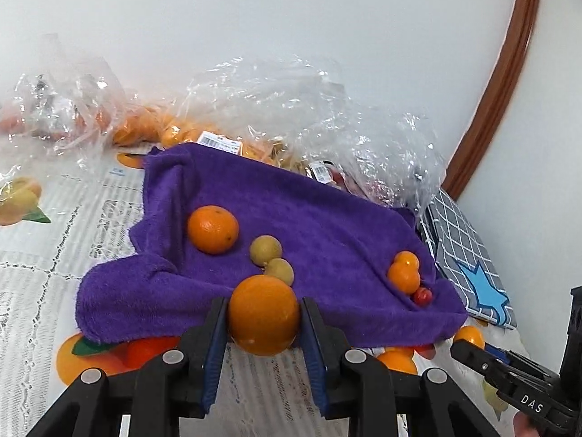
**Planning a pinch grasp on the small orange fruit at (213, 229): how wide is it? Give it in meters.**
About 0.041 meters.

**Which one's further back, the round orange fruit at (403, 275) or the small orange fruit at (213, 229)?**
The round orange fruit.

**Looking at this photo, what's the depth of the purple towel? Give it in meters.**
About 0.322 meters.

**Can you estimate how far the round orange fruit at (403, 275) is from the purple towel at (340, 241)? Give it in meters.**
About 0.086 meters.

